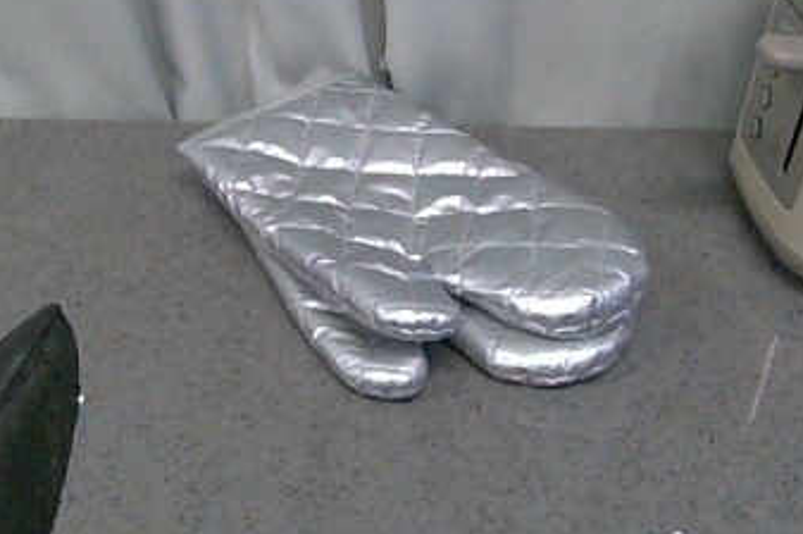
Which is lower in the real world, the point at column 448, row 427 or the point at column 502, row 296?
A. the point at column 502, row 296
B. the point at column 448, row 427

B

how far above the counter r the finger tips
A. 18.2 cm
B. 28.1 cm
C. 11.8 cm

B

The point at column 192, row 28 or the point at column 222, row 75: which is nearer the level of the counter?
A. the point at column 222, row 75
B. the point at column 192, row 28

A

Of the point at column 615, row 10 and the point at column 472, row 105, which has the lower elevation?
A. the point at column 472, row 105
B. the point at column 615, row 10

A

